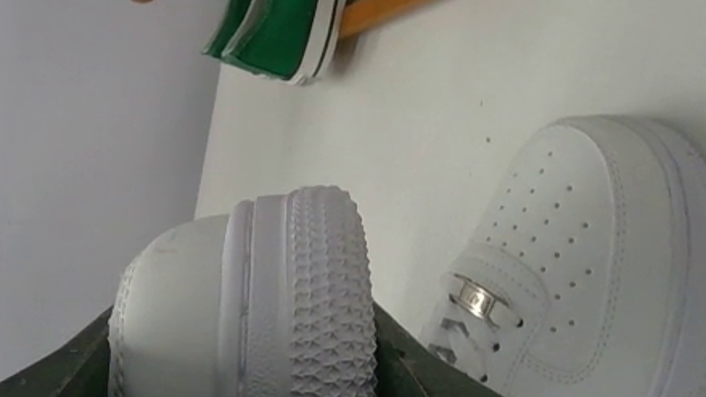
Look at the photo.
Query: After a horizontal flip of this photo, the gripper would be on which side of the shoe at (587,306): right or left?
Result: right
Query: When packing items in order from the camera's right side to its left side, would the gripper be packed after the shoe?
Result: yes
